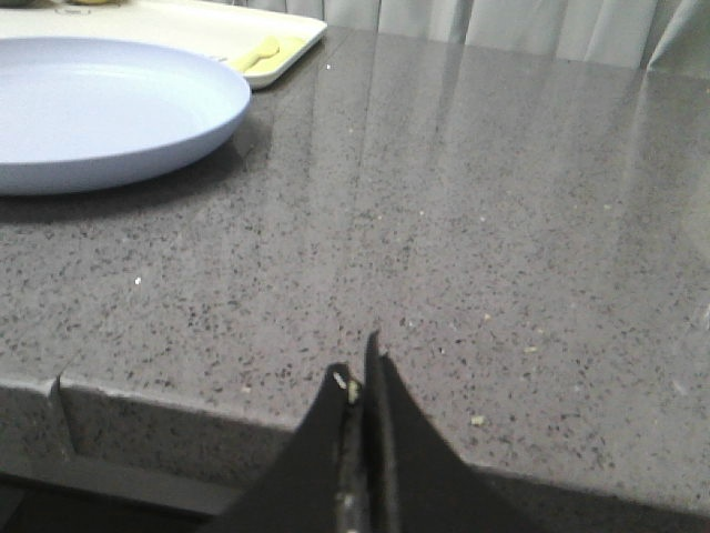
- the plate at pixel [100, 113] lateral offset (inches): left: 7
- distance camera to the plate at pixel [100, 113] (inches): 15
